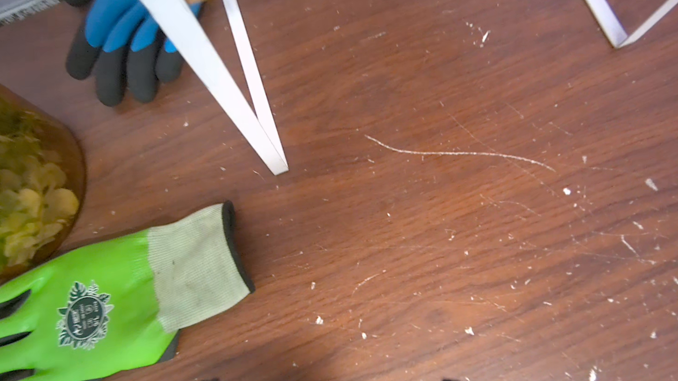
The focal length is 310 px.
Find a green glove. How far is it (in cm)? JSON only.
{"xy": [95, 312], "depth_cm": 22.8}
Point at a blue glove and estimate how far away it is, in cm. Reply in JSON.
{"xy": [119, 45], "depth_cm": 25.9}
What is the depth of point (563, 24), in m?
0.256
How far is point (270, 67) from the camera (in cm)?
27.2
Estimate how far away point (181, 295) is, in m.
0.219
